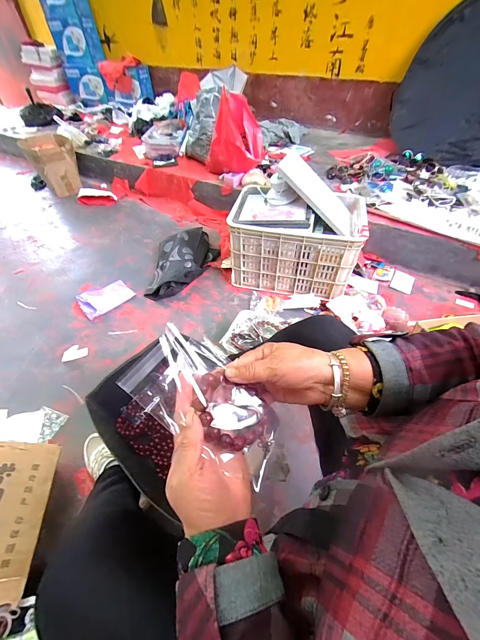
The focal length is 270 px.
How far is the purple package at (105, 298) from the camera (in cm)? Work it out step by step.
Edges: (82, 312), (129, 288)
Actual span ≈ 22.3 cm
Span in the image = √((129 - 82)² + (312 - 288)²) = 53 px
Distance from the camera = focal length × actual span / span in the image = 270 × 22.3 / 53 = 113.6 cm
